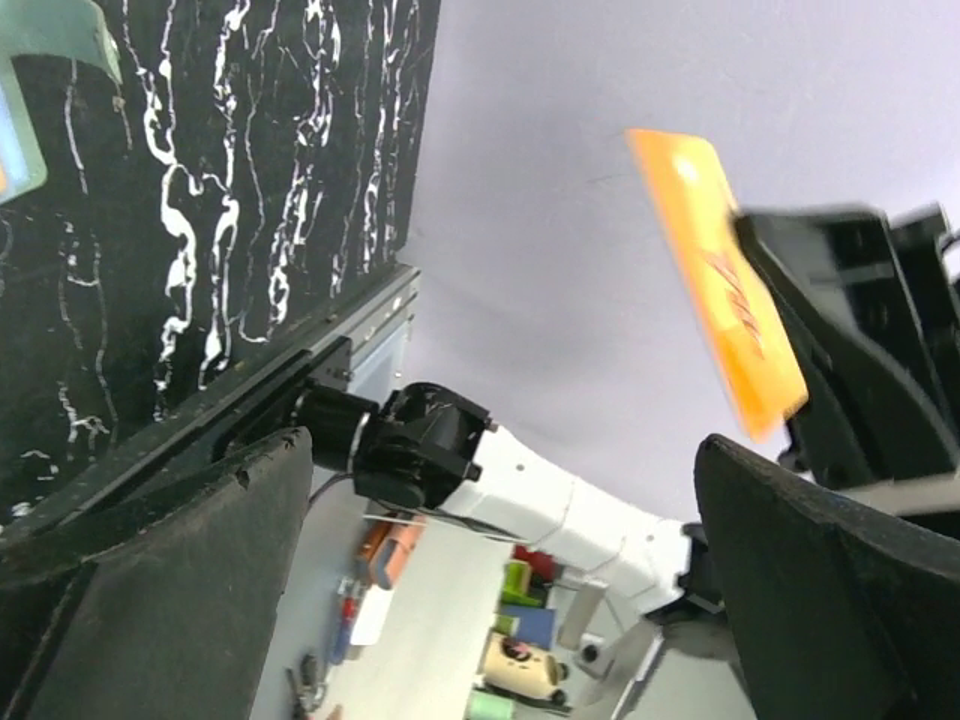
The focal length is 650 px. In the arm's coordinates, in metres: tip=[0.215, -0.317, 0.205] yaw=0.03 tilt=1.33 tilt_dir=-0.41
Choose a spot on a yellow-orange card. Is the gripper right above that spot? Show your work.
Yellow-orange card: pixel (678, 161)
Where the gripper would land: left of the image
Offset right in the image ≈ 0.088 m
Offset up in the image ≈ -0.006 m
Image right, in the arm's axes = (cos(yaw), sin(yaw)) = (cos(0.03), sin(0.03)) = (1.000, 0.030)
Image up, in the arm's axes = (-sin(yaw), cos(yaw)) = (-0.030, 1.000)
Move = offset right × image right + offset up × image up = 0.088 × (1.000, 0.030) + (-0.006) × (-0.030, 1.000) = (0.088, -0.003) m
New position = tip + move = (0.215, -0.317) + (0.088, -0.003) = (0.303, -0.320) m
Length of the move = √(0.088² + (-0.003)²) = 0.088 m
Lined up (within 0.02 m)? 0.088 ≥ 0.02, so no
